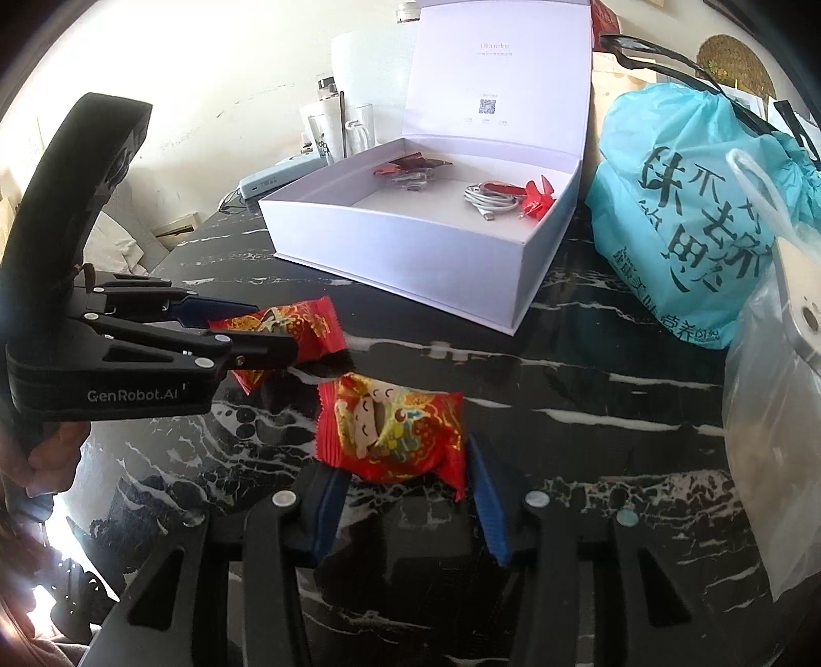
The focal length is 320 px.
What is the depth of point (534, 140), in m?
0.26
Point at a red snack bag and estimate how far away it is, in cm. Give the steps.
Position in the image: (383, 431)
Edges: (318, 420), (464, 447)
Size in the image = √((464 - 318)² + (447 - 420)²) = 148 px
True size ≈ 5.2 cm
Distance = focal length × true size / size in the image = 320 × 5.2 / 148 = 11.2 cm
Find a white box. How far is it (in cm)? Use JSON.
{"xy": [423, 246], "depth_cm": 16.8}
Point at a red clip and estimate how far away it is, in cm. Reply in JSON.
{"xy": [537, 204], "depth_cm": 24.2}
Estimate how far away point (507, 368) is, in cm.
16.0
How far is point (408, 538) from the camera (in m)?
0.11
